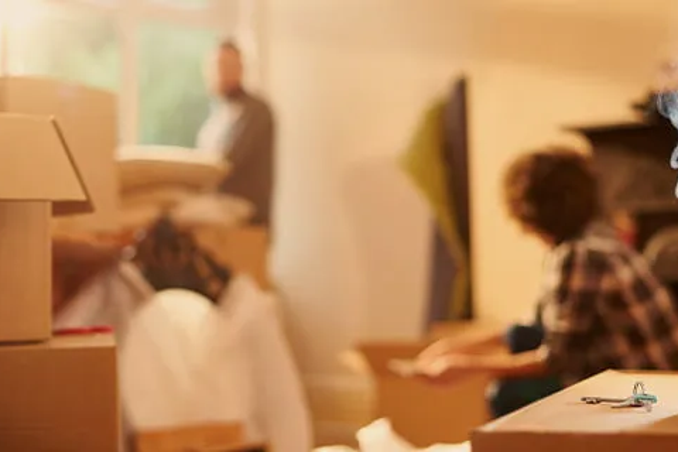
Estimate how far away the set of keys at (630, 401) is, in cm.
106.0
